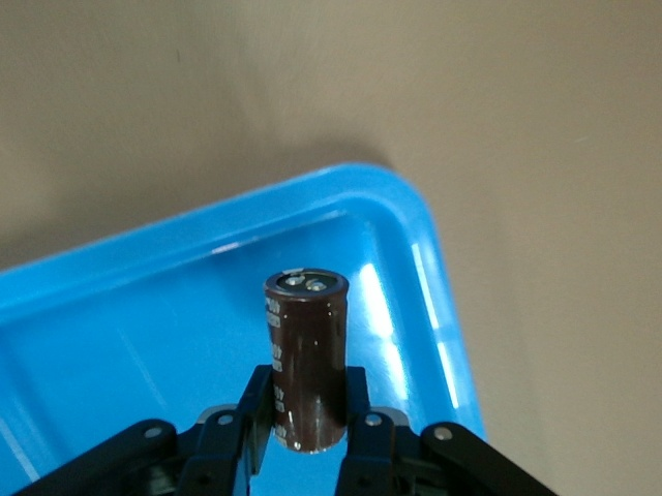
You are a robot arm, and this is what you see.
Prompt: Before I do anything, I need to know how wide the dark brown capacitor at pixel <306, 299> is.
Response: It's about 0.025 m across.

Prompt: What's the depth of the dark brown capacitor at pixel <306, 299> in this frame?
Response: About 0.128 m from the camera.

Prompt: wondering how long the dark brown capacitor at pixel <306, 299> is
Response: Best guess, 0.065 m.

